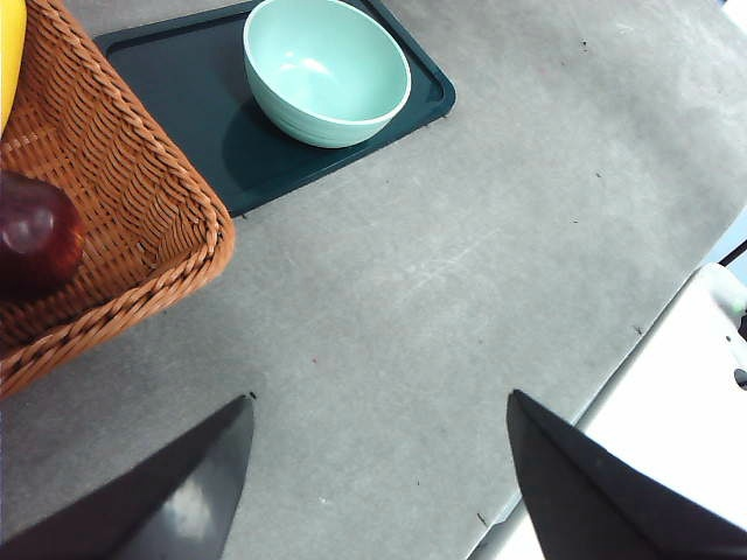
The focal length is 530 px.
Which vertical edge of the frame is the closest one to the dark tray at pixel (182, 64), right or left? left
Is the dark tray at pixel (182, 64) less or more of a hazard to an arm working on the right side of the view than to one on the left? less
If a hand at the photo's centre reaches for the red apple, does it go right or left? left
